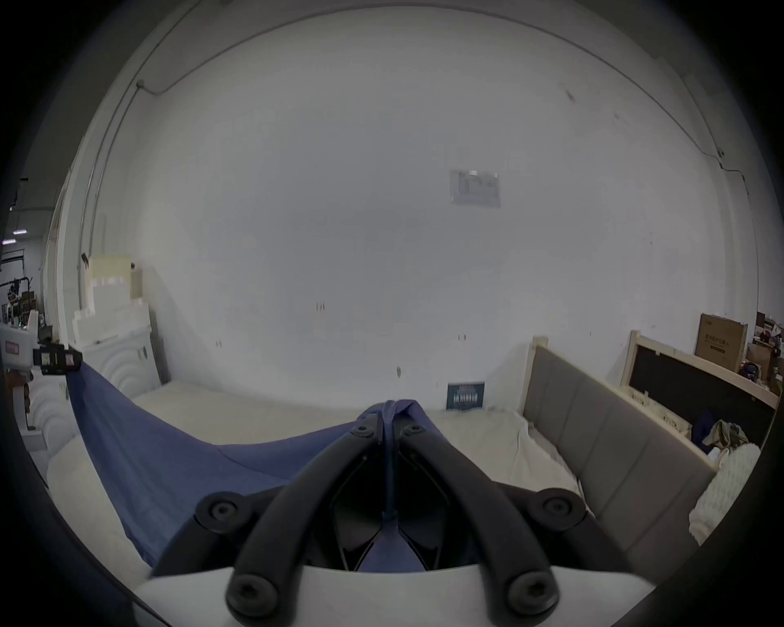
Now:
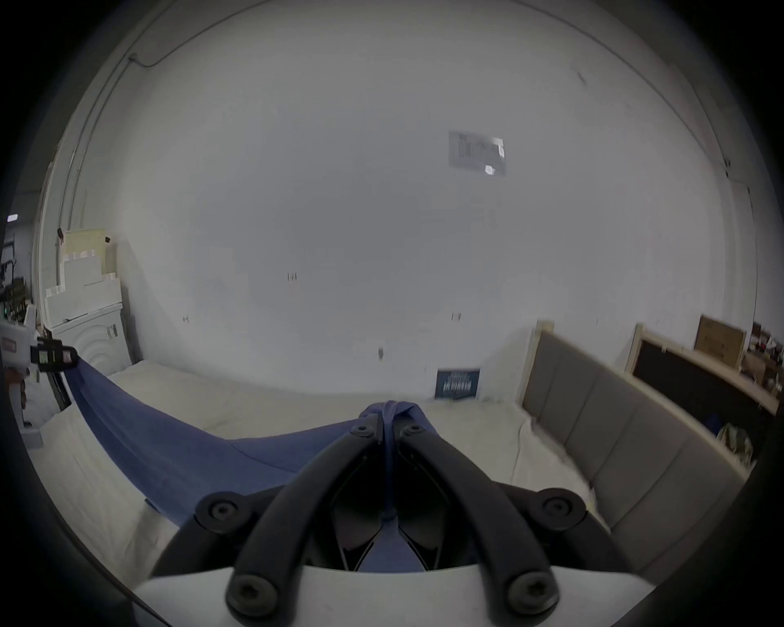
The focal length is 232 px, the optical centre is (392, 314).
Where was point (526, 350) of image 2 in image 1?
[525, 364]
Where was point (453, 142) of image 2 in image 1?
[455, 184]
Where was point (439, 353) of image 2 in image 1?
[447, 369]
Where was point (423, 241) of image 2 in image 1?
[431, 275]
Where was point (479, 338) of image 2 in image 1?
[482, 355]
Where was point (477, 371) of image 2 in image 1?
[482, 384]
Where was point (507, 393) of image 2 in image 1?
[510, 403]
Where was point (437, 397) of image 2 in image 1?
[448, 408]
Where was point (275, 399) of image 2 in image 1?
[306, 413]
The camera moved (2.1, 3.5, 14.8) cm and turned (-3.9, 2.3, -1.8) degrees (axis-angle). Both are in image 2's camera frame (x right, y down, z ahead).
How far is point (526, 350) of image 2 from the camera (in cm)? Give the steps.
In image 1: (525, 364)
Lens distortion: too large to triangulate
Depth ~ 84.9 cm
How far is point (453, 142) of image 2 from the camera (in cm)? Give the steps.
In image 1: (455, 184)
Lens distortion: too large to triangulate
Depth ~ 69.1 cm
